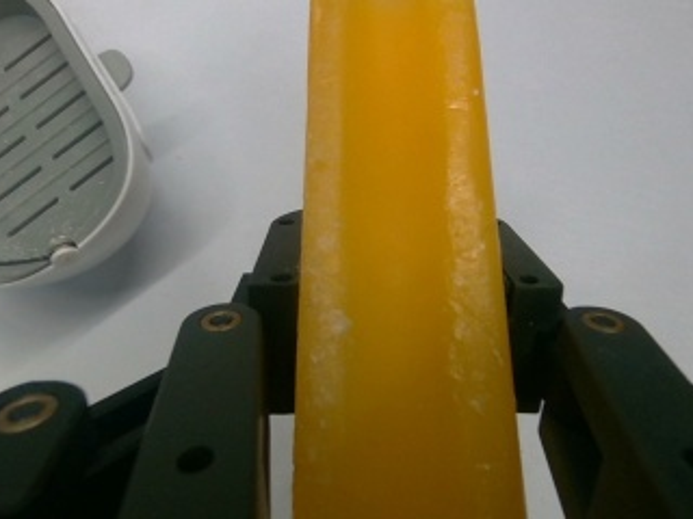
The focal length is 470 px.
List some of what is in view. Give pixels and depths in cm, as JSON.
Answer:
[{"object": "grey soap dish", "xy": [16, 139], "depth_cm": 19.1}, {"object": "yellow-orange block", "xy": [399, 269], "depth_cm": 7.4}]

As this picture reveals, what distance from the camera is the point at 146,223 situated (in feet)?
0.721

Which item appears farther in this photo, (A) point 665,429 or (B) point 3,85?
(B) point 3,85

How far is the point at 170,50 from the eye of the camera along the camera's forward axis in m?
0.247

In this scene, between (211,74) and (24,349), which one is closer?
(24,349)

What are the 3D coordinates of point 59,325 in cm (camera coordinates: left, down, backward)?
(12.4, 2.9, -20.4)

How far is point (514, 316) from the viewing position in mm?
82

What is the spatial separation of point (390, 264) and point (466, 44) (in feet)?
0.148

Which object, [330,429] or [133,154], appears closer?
[330,429]

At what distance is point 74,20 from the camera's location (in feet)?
0.814

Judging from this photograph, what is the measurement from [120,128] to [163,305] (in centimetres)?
7.7

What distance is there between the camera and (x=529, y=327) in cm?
8.2

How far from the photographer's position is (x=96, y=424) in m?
0.069

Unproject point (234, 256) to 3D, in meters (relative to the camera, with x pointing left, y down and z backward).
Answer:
(0.051, -0.001, -0.218)

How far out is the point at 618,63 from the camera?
0.855 ft

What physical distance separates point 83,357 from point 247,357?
0.546 feet

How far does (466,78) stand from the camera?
84mm

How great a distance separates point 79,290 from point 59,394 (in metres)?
0.167
